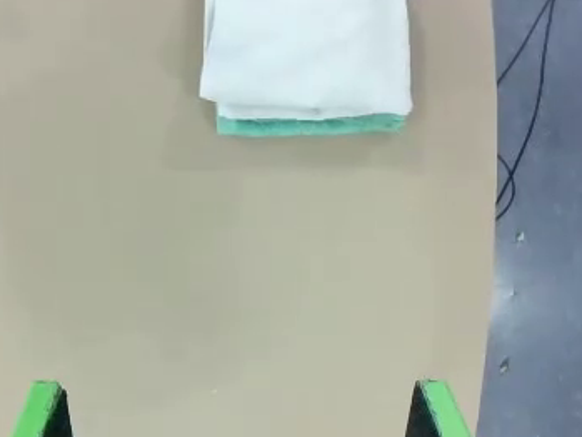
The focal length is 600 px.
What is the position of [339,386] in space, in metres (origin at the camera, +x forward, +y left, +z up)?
(0.590, -0.051, -0.167)

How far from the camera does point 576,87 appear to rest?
143.6 cm

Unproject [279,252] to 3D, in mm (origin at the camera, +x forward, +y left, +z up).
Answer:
(577, 11, -33)

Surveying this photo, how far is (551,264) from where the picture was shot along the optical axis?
1.48m

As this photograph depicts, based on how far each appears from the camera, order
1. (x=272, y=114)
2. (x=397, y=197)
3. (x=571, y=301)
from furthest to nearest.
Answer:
(x=571, y=301)
(x=397, y=197)
(x=272, y=114)

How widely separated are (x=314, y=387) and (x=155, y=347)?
0.16 m

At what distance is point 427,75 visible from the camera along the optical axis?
0.56 metres

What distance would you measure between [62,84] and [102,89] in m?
0.04

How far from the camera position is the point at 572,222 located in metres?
1.47

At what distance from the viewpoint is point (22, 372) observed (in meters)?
0.59

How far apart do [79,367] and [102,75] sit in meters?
0.30

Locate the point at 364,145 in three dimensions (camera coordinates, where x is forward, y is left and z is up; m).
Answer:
(0.567, -0.070, 0.068)

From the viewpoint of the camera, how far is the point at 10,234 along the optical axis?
575 millimetres

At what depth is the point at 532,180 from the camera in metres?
1.46

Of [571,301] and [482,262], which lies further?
[571,301]

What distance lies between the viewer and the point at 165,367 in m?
0.59

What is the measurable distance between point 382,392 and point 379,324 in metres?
0.07

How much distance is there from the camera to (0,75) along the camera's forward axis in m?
0.56

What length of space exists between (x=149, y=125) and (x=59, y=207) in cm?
12.3

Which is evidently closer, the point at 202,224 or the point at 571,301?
the point at 202,224

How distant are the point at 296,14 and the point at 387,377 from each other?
359 mm

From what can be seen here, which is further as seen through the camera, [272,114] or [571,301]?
[571,301]

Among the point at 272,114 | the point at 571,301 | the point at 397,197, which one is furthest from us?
the point at 571,301
